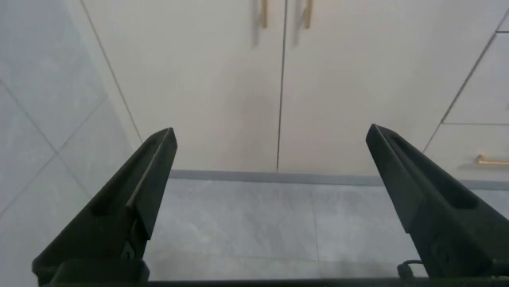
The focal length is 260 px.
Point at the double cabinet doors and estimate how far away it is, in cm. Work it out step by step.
Position in the image: (277, 80)
Endpoints: (119, 87), (459, 87)
Size in pixels = 459 − 119 = 340 px
True size ≈ 79.4 cm
Depth = focal length × true size / size in pixels = 260 × 79.4 / 340 = 60.7 cm
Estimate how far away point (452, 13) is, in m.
0.475
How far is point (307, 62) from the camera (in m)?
0.553
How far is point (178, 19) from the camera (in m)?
0.508
